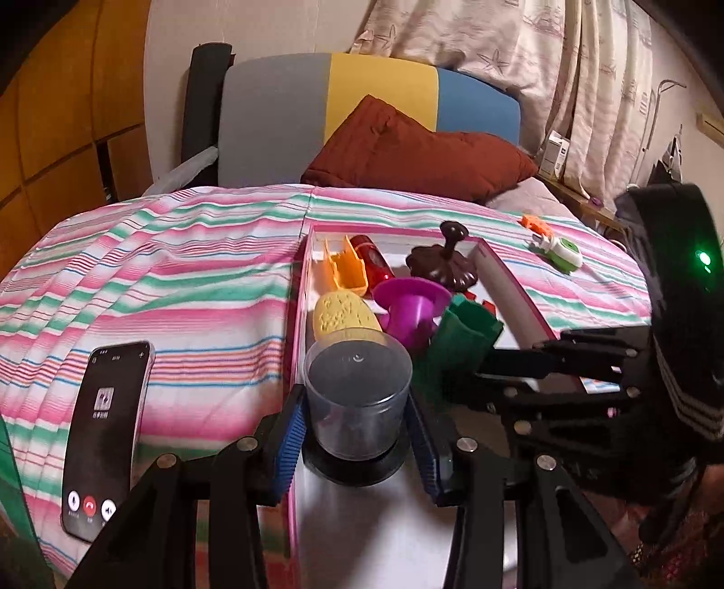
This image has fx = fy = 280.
Please tell me the depth of the spot at (481, 415) as seen from the camera.

0.159 m

Distance of the spot at (282, 311) from the lens?

0.201 m

So how far away from us is the spot at (365, 445) in this picture?

0.110 m

How far is the spot at (571, 456) from where the picture was taken?

0.064 m

Estimate the real-world distance between the spot at (365, 445) and the spot at (571, 456).

0.083 m

Determine whether the spot at (341, 288) is located at a distance greater than 0.4 m from the camera. Answer yes or no.

no

Could you estimate how far the spot at (120, 348) is from the camera?

0.160 m

